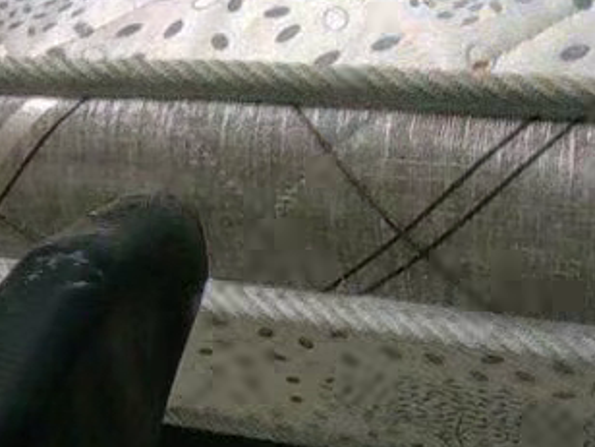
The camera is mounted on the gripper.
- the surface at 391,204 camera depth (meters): 0.216
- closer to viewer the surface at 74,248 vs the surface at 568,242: surface at 74,248
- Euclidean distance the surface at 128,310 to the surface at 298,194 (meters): 0.152
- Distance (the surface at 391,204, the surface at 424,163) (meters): 0.015
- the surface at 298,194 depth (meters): 0.228
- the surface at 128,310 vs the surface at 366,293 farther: surface at 366,293
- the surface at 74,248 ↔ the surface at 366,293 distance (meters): 0.160
